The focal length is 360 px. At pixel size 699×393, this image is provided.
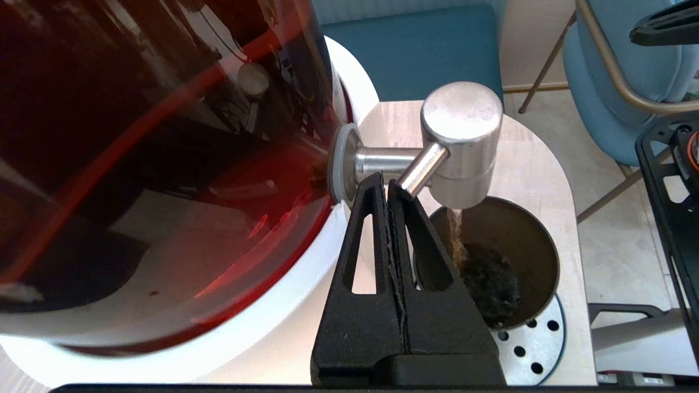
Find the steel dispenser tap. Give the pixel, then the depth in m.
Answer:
[461, 147], 0.106 m

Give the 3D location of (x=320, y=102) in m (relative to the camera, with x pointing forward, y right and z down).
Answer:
(0.141, -0.012, -0.039)

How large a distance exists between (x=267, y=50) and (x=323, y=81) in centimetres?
3.4

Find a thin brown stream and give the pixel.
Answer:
[455,228]

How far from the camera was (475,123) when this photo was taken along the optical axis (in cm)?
10.6

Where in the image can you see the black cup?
(514,245)

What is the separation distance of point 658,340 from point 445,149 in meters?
0.880

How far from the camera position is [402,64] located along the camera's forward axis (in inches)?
38.92

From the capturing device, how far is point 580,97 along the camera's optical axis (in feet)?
2.767

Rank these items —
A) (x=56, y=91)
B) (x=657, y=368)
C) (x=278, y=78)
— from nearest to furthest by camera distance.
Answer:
1. (x=56, y=91)
2. (x=278, y=78)
3. (x=657, y=368)

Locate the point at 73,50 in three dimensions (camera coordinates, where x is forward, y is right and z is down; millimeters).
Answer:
(76, -60, -33)

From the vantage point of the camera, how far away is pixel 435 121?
0.108m

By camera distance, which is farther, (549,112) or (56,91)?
(549,112)

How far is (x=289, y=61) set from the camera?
0.404 ft

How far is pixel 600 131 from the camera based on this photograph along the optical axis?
2.651ft

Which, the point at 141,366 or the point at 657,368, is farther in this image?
the point at 657,368

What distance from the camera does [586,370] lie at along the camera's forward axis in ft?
0.968

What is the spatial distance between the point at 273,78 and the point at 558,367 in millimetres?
331

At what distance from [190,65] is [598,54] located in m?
0.845

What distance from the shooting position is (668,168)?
39.3 cm
